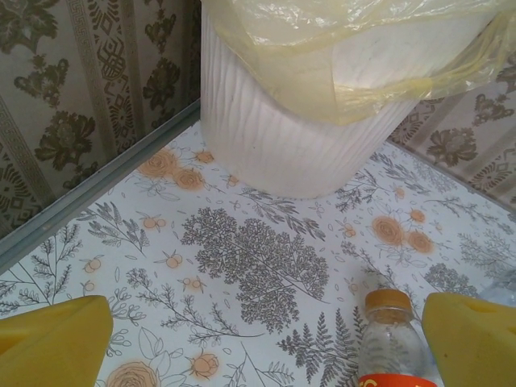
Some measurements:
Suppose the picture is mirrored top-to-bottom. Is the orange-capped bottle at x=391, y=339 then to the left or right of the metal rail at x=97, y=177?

Right.

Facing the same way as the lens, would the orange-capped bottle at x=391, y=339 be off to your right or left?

Right.

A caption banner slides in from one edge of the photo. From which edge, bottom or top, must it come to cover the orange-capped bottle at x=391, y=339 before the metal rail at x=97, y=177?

Bottom.

